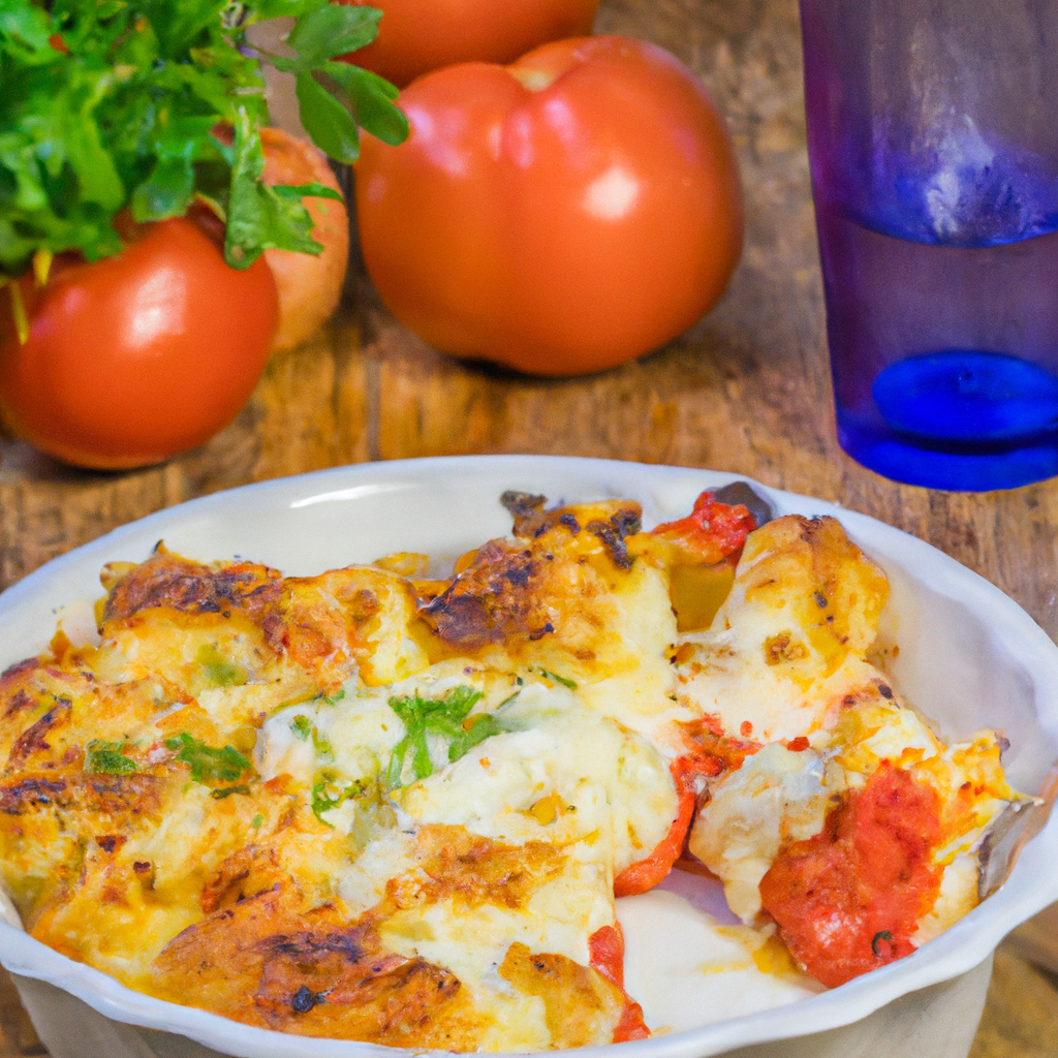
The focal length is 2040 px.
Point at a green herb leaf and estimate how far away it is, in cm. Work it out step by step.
Pixel: (260, 208)
Endpoints: (239, 111), (271, 248)
Apparent span = √((271 − 239)² + (248 − 111)²) = 141 px
Real span ≈ 3.0 cm
Distance from the camera = focal length × real span ÷ apparent span = 2040 × 3.0 ÷ 141 = 43.4 cm
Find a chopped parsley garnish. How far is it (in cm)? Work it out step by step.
Pixel: (438, 727)
Endpoints: (390, 757), (484, 696)
Apparent span = √((484 − 390)² + (757 − 696)²) = 112 px
Real span ≈ 1.8 cm
Distance from the camera = focal length × real span ÷ apparent span = 2040 × 1.8 ÷ 112 = 32.8 cm
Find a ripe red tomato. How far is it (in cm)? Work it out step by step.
Pixel: (554, 206)
Endpoints: (363, 244), (738, 174)
Apparent span = √((738 − 363)² + (244 − 174)²) = 381 px
Real span ≈ 8.7 cm
Distance from the camera = focal length × real span ÷ apparent span = 2040 × 8.7 ÷ 381 = 46.6 cm
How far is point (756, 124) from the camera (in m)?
0.581
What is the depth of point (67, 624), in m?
0.362
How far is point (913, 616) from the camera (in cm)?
35.4
